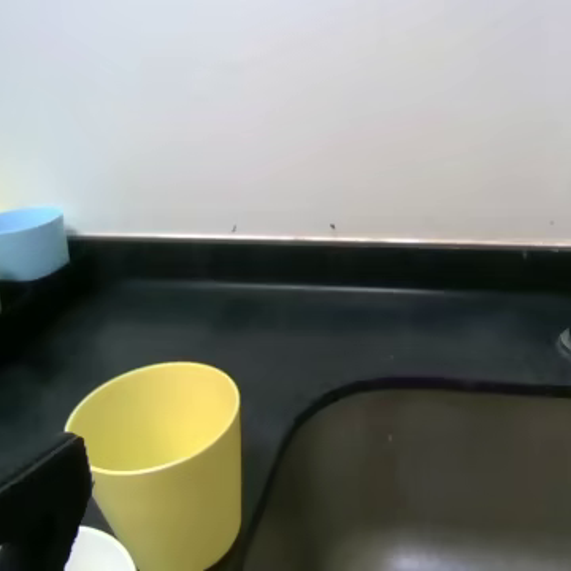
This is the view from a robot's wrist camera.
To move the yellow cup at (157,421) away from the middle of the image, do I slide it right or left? left
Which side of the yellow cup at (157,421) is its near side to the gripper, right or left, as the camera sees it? right
